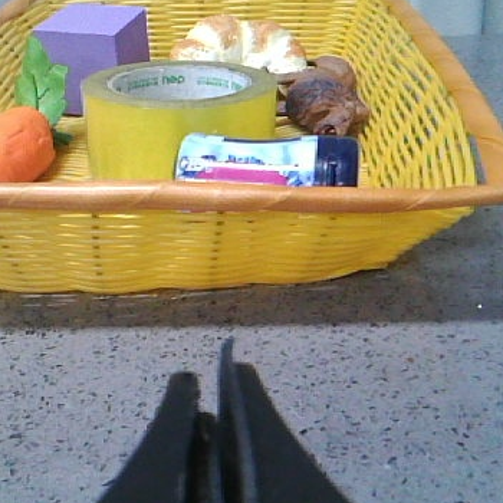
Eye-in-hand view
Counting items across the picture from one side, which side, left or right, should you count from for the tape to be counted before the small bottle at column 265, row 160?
Left.
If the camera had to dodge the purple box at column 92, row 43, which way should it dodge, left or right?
Right.
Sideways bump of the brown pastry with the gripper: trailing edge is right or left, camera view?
Left.
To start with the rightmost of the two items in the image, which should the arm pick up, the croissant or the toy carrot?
The croissant.
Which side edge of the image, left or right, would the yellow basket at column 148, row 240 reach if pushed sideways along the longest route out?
Right.
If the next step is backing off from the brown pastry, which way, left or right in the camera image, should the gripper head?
Left.
